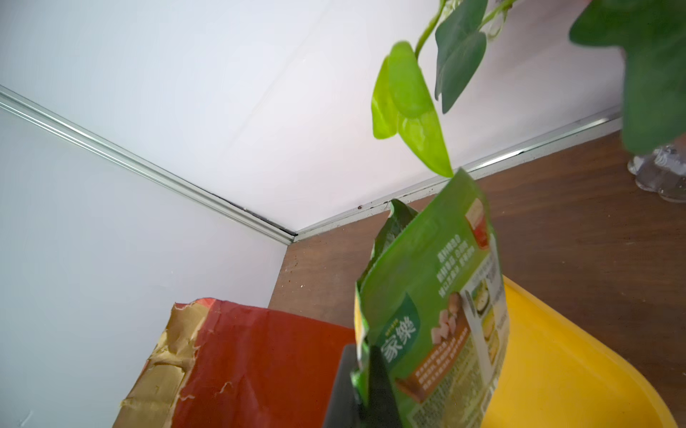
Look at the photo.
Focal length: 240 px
3D dist the spot at pixel [151, 201] to the spot at pixel [226, 413]:
60.4 centimeters.
the spot at pixel [342, 401] camera range:
6.5 centimeters.
the spot at pixel [151, 201] depth estimate:
60.0 centimeters.
the spot at pixel [197, 39] distance from viewpoint:
31.2 centimeters.
the spot at pixel [284, 35] observed depth:
28.9 centimeters.
camera-to-spot at pixel [337, 25] distance:
26.9 centimeters.
the spot at pixel [587, 104] observed depth:
28.6 centimeters.
